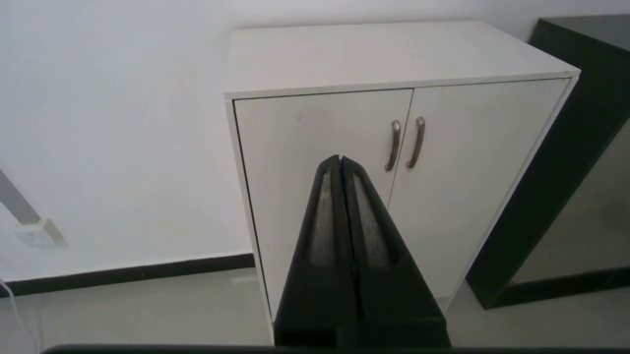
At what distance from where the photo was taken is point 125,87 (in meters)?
0.608

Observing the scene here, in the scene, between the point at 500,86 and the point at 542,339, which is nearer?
the point at 500,86

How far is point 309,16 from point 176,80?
27.6 cm

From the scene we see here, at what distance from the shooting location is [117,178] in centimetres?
73.3

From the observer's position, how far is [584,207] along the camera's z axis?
671mm

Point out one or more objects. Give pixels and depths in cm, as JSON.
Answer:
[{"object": "handles", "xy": [418, 143], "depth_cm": 45.6}]

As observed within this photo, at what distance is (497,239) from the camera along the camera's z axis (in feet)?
2.771

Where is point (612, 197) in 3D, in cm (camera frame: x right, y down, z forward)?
(61.7, 3.2, 66.8)

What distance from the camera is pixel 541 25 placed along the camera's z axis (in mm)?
651

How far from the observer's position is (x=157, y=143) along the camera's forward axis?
69.1cm

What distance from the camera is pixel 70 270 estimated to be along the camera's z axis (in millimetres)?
906

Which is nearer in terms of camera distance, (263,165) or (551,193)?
(263,165)

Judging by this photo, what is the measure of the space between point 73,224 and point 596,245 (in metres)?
1.304

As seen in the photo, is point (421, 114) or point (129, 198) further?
point (129, 198)

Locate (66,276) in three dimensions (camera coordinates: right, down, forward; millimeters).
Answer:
(-705, 270, 911)

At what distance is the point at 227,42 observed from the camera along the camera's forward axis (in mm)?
587

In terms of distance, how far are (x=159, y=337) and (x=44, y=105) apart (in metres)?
0.613

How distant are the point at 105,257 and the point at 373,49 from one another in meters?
0.886
